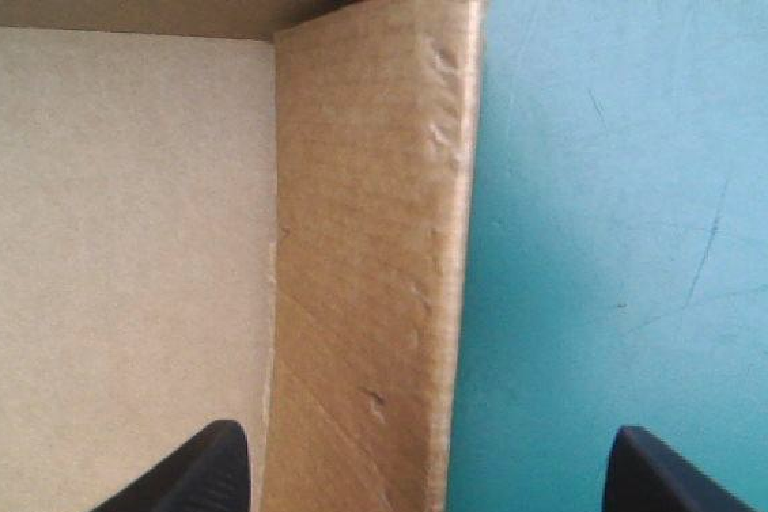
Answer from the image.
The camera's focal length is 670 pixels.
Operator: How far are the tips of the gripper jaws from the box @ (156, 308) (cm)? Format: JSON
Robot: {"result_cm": 14.6}
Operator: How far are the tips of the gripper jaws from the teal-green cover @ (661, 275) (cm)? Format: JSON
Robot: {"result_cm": 12.4}
